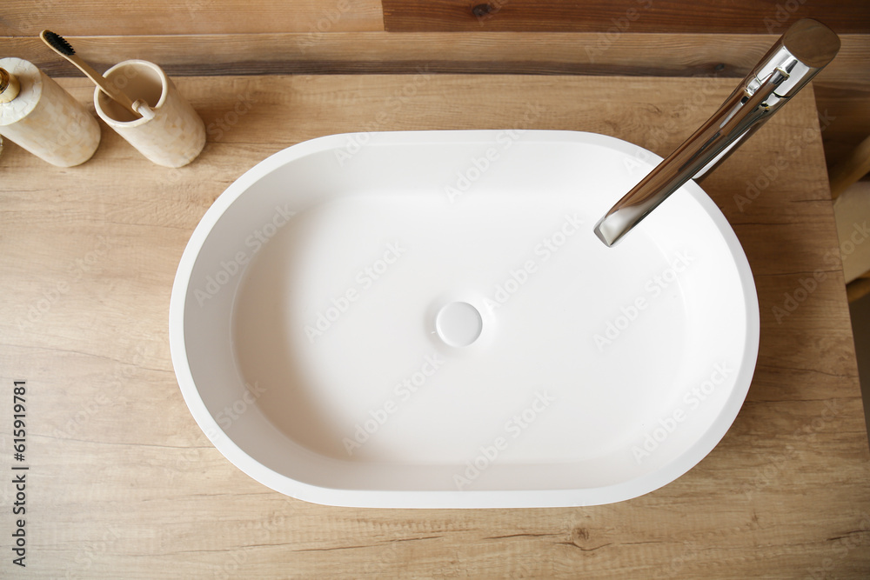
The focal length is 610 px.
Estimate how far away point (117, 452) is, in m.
0.571
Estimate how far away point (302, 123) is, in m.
0.631
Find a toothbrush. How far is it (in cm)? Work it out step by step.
Pixel: (93, 74)
Edges: (42, 31), (150, 116)
Size in pixels = √((150 − 42)² + (116 − 31)²) = 137 px
Real size ≈ 11.3 cm
Distance from the camera = focal length × real size ÷ size in pixels = 610 × 11.3 ÷ 137 = 50.3 cm
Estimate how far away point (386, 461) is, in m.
0.575
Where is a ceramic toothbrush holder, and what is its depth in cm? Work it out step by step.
Pixel: (156, 123)
Edges: (109, 69), (194, 158)
Size in pixels = √((194 − 109)² + (158 − 69)²) = 123 px
Real size ≈ 11.5 cm
Distance from the camera = focal length × real size ÷ size in pixels = 610 × 11.5 ÷ 123 = 57.0 cm
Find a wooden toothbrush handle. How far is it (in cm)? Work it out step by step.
Pixel: (103, 84)
Edges: (68, 56), (141, 116)
Size in pixels = √((141 − 68)² + (116 − 56)²) = 94 px
Real size ≈ 8.1 cm
Distance from the camera = focal length × real size ÷ size in pixels = 610 × 8.1 ÷ 94 = 52.6 cm
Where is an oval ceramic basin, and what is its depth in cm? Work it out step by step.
Pixel: (461, 322)
Edges: (170, 317), (757, 330)
Size in pixels = √((757 − 170)² + (330 − 317)²) = 587 px
Real size ≈ 56.7 cm
Distance from the camera = focal length × real size ÷ size in pixels = 610 × 56.7 ÷ 587 = 58.9 cm
